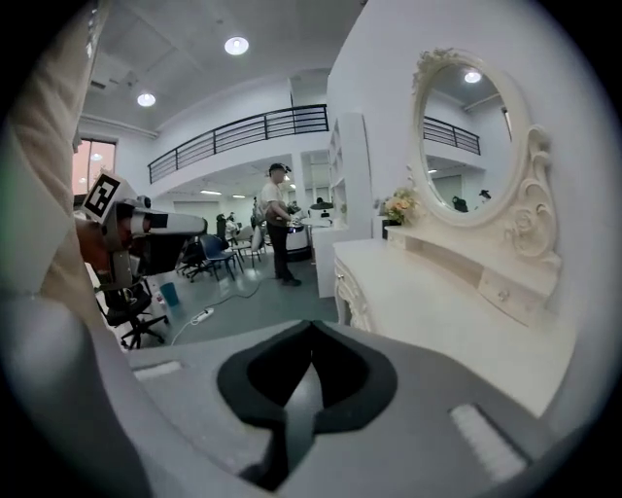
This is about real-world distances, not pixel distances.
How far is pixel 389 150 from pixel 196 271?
3.514m

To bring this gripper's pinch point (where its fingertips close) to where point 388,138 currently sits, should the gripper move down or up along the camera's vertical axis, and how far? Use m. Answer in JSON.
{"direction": "up", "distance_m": 0.808}

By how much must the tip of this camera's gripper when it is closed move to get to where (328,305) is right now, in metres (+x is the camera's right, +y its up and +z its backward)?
(0.202, -0.572, -1.378)

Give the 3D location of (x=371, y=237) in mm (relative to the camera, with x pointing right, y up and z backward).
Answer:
(636, 92, -1435)

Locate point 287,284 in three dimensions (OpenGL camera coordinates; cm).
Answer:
(-32.2, -54.1, -205.9)

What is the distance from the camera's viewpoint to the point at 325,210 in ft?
9.294

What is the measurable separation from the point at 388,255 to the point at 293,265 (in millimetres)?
2315

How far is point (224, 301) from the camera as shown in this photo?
66.70 inches

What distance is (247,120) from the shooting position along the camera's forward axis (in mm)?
3062

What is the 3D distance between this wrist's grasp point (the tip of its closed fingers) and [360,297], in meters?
0.434

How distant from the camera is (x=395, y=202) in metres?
0.694

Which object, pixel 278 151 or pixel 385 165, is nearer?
pixel 385 165

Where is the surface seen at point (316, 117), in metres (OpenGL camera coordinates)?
(0.178, 3.424, -3.131)

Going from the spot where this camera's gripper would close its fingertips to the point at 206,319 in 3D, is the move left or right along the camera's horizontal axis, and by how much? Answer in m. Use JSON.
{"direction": "left", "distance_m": 1.127}

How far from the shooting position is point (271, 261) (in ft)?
10.320

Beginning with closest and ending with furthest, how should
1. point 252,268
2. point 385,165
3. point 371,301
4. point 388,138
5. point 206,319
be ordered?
1. point 371,301
2. point 388,138
3. point 385,165
4. point 206,319
5. point 252,268

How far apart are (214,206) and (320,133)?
4345mm

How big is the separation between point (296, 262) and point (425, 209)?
2562 millimetres

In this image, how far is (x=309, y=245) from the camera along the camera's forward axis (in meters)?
3.140

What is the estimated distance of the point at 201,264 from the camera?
8.606 feet

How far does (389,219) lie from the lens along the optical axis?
833 mm

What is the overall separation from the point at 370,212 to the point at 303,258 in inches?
77.70

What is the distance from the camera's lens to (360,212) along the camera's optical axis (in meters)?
1.380

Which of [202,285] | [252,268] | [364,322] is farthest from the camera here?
[252,268]

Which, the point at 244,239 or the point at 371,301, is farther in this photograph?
the point at 244,239

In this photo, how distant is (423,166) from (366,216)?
83.4cm
